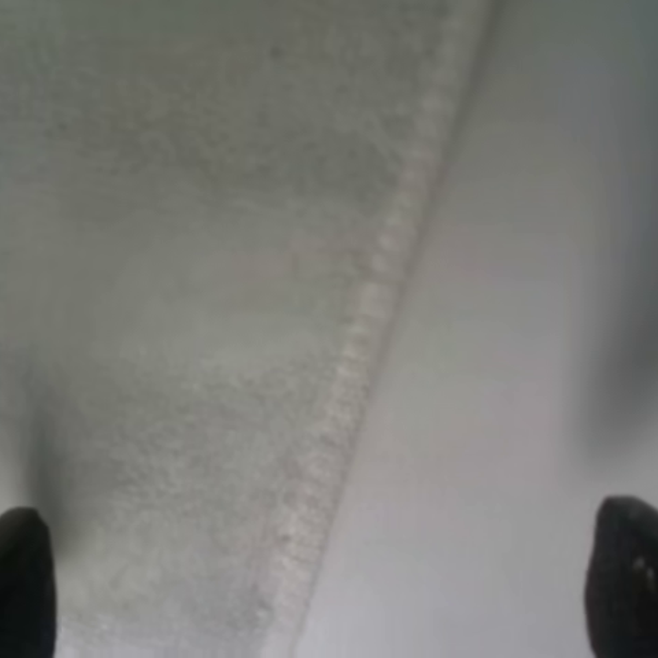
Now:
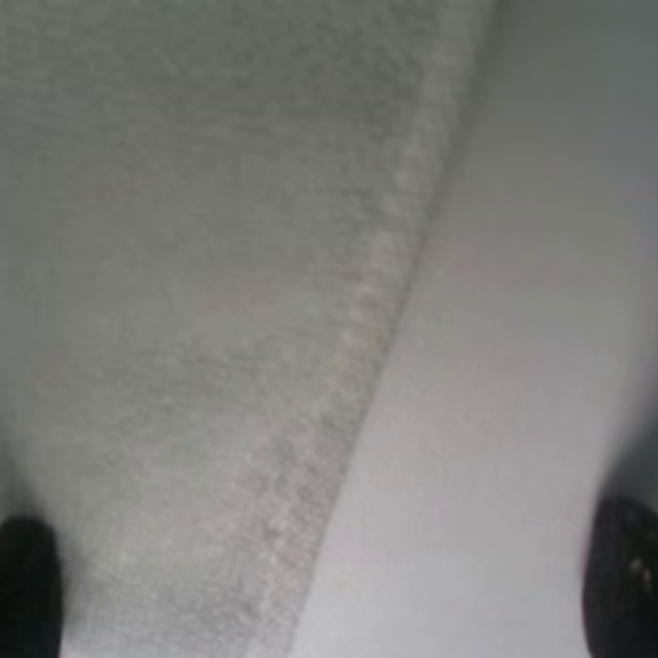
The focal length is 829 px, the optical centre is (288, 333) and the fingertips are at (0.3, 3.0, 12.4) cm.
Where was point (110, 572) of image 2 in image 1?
[137, 589]
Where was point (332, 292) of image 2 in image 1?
[329, 333]
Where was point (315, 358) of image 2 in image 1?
[315, 387]
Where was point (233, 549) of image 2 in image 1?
[247, 558]
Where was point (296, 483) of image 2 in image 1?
[303, 494]
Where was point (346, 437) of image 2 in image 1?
[345, 452]
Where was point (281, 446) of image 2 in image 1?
[287, 464]
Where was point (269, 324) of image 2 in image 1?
[275, 357]
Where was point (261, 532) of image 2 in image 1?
[272, 539]
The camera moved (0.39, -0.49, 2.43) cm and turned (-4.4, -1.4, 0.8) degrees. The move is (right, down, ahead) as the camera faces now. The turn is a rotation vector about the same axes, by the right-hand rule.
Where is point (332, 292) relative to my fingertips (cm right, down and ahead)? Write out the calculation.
Same point in image 1: (329, 333)
Lens distortion: small
Without the rotation = (329, 333) rotated by (4.4, 1.4, -0.8) degrees = (349, 268)
Disparity in y = 268 - 292 = -24 px
Pixels from centre = 268 - 333 = -65 px
Depth = (focal length × move down - pixels from centre × move ahead) / disparity = (829 × (-0.49) - (-65) × 2.43) / (-24) = (-406.21 - (-157.95)) / (-24) = -248.26 / (-24) = 10.3 cm
Right of the camera = (x - centre x) × depth / focal length = (332 - 288) × 10.3 / 829 = 0.5 cm
Down from the camera = (y - centre y) × depth / focal length = (292 - 333) × 10.3 / 829 = -0.5 cm
Offset = (right, down, depth) - fingertips = (0.5, -0.5, 10.3) - (0.3, 3.0, 12.4) = (0.2, -3.5, -2.1) cm
Between the fingers? no
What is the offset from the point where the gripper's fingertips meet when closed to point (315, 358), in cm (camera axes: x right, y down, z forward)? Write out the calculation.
Same point in image 1: (315, 387)
Lens distortion: small
Without the rotation = (315, 387) rotated by (4.4, 1.4, -0.8) degrees = (336, 323)
Disparity in y = 323 - 358 = -35 px
Pixels from centre = 323 - 333 = -10 px
Depth = (focal length × move down - pixels from centre × move ahead) / disparity = (829 × (-0.49) - (-10) × 2.43) / (-35) = (-406.21 - (-24.3)) / (-35) = -381.91 / (-35) = 10.9 cm
Right of the camera = (x - centre x) × depth / focal length = (315 - 288) × 10.9 / 829 = 0.4 cm
Down from the camera = (y - centre y) × depth / focal length = (358 - 333) × 10.9 / 829 = 0.3 cm
Offset = (right, down, depth) - fingertips = (0.4, 0.3, 10.9) - (0.3, 3.0, 12.4) = (0.1, -2.7, -1.5) cm
Between the fingers? no
